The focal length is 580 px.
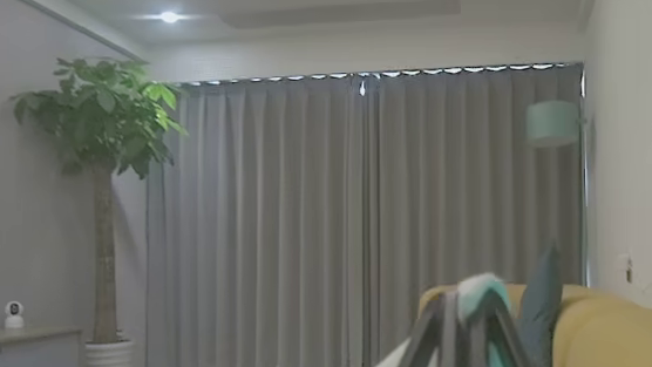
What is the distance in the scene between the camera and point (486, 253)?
12.091ft

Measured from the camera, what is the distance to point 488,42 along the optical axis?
12.753 ft

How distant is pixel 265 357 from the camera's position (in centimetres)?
402.7

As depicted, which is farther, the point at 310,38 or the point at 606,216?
the point at 310,38

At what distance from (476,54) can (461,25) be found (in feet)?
0.746

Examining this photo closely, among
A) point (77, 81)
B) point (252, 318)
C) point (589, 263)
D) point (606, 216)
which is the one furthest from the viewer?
point (252, 318)

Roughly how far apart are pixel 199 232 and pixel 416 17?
2095 millimetres

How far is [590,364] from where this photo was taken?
1027 mm

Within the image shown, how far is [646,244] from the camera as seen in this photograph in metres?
1.780

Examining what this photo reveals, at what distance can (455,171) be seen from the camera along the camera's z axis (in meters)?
3.840

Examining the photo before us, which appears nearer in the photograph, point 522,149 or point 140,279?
point 522,149

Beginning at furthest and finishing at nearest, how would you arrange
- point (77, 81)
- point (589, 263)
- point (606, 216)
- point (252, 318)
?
point (252, 318)
point (77, 81)
point (589, 263)
point (606, 216)

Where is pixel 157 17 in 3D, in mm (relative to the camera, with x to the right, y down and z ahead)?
(-1060, -1067, 4273)

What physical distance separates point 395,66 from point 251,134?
1.110 metres

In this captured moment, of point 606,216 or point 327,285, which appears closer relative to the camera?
point 606,216

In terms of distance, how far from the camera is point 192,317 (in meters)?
4.247

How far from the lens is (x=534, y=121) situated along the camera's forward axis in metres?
3.156

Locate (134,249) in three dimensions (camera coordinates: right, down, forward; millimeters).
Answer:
(-1279, 465, 4292)

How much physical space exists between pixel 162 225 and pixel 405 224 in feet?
5.696

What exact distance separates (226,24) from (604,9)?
2.541 meters

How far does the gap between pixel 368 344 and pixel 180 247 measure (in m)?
1.515

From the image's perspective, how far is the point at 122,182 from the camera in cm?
424.8

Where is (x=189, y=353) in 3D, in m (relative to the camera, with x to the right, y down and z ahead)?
(-0.941, 1.193, 4.211)
